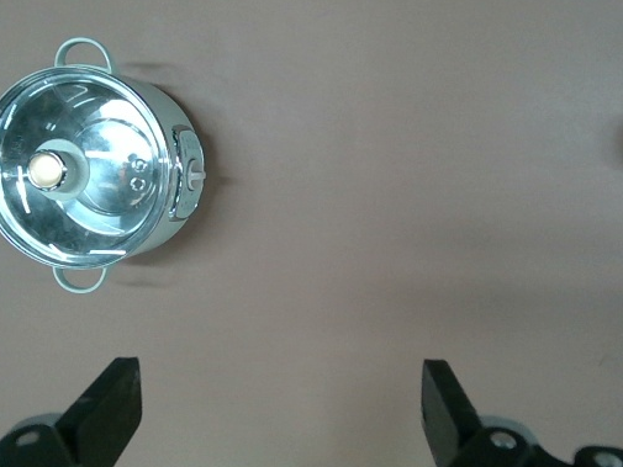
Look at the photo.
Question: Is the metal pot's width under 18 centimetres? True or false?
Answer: False.

